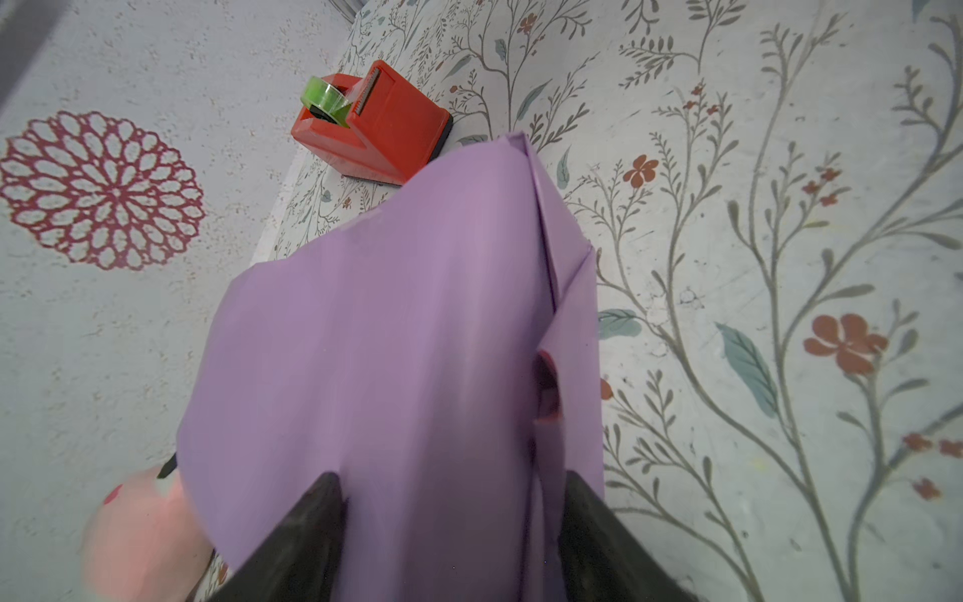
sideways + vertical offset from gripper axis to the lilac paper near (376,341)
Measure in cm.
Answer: left by 2.2cm / up by 3.2cm
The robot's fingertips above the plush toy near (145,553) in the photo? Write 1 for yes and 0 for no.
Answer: 1
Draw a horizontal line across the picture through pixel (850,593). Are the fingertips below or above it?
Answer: above
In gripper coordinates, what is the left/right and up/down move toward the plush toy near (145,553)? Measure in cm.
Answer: left by 22.1cm / down by 17.7cm
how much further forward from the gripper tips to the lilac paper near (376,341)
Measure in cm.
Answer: 2.4cm
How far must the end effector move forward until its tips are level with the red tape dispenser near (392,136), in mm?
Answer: 199mm
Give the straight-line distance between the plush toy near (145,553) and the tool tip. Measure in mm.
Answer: 294mm
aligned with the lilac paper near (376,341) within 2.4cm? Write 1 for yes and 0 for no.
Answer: 0
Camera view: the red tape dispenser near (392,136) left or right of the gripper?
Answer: left
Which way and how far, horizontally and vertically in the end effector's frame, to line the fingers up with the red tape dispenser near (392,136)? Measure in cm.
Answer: left by 3.9cm / up by 7.6cm
